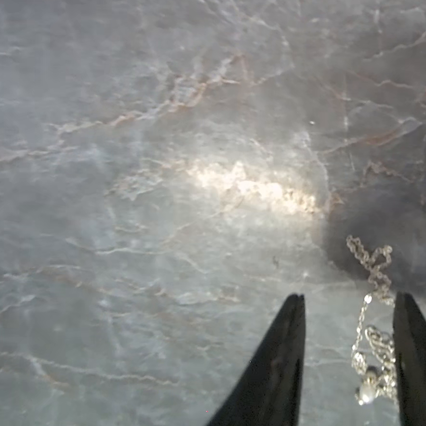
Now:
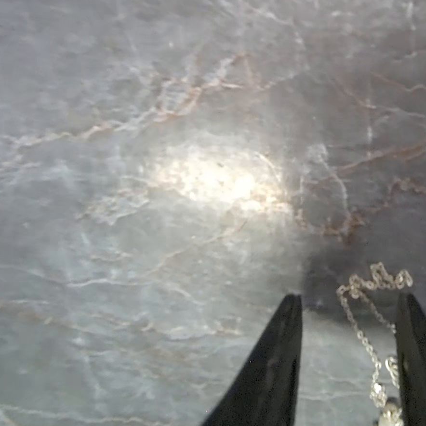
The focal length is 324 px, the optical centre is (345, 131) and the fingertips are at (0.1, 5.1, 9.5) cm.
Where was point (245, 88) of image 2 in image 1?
[241, 83]
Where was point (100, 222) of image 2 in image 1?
[123, 198]
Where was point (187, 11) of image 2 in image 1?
[195, 20]
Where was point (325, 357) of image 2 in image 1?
[311, 326]
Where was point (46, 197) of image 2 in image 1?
[81, 176]
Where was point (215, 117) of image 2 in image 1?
[217, 108]
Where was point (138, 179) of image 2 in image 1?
[154, 160]
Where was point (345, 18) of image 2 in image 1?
[323, 24]
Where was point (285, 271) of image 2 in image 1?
[275, 244]
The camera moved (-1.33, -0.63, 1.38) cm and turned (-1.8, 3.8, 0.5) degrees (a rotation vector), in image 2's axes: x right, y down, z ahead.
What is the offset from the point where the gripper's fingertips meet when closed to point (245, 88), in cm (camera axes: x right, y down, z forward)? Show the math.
Match in image 1: (241, 83)
Lens distortion: small
With the camera's turn undone = (241, 83) rotated by (1.8, -3.8, -0.5) degrees = (216, 72)
Parallax in x = 216 − 245 = -29 px
Pixels from centre = 216 − 345 = -129 px
Depth = (focal length × move right − pixels from centre × move ahead) ÷ parallax = (324 × (-1.33) − (-129) × 1.38) ÷ (-29) = (-430.92 − (-178.02)) ÷ (-29) = -252.9 ÷ (-29) = 8.7 cm
Right of the camera = (x − centre x) × depth ÷ focal length = (245 − 345) × 8.7 ÷ 324 = -2.7 cm
Down from the camera = (y − centre y) × depth ÷ focal length = (88 − 131) × 8.7 ÷ 324 = -1.2 cm
From the fingertips = (right, down, depth) − fingertips = (-2.7, -1.2, 8.7) − (0.1, 5.1, 9.5) = (-2.8, -6.3, -0.8) cm
Would closing now pinch that exact spot? no
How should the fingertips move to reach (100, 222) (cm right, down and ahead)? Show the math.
Match in image 1: (123, 198)
Lens distortion: small
With the camera's turn undone = (123, 198) rotated by (1.8, -3.8, -0.5) degrees = (92, 193)
Parallax in y = 193 − 222 = -29 px
Pixels from centre = 193 − 131 = 62 px
Depth = (focal length × move down − pixels from centre × move ahead) ÷ parallax = (324 × (-0.63) − 62 × 1.38) ÷ (-29) = (-204.12 − 85.56) ÷ (-29) = -289.68 ÷ (-29) = 10.0 cm
Right of the camera ≈ -7.6 cm
Down from the camera ≈ 2.6 cm
From the fingertips = (right, down, depth) − fingertips = (-7.6, 2.6, 10.0) − (0.1, 5.1, 9.5) = (-7.7, -2.5, 0.5) cm
Would closing now pinch that exact spot? no
